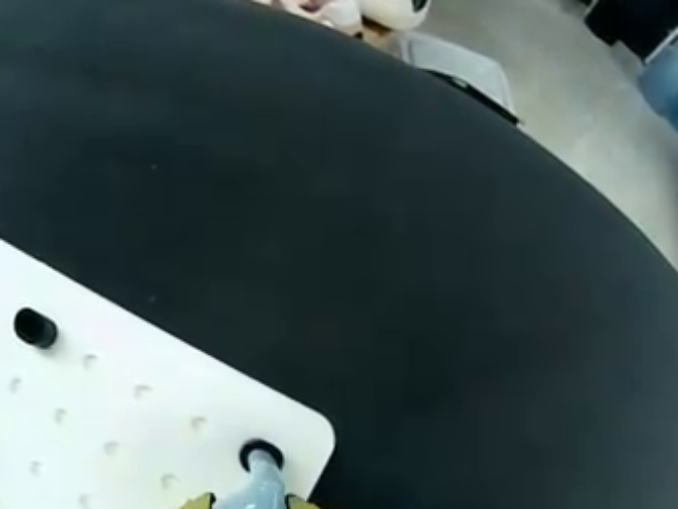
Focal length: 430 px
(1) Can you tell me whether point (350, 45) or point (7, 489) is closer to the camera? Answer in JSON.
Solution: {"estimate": "point (7, 489)"}
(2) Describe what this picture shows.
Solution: A white board with rows of small dimples and two black fittings lies on a dark, curved-edged surface, with a pale blue piece at one fitting and a grey floor with some objects in the background.
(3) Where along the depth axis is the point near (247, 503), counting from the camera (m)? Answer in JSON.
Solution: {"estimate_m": 0.085}
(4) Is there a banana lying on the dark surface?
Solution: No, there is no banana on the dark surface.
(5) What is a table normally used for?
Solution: A table is normally used for holding things on a flat, raised surface.
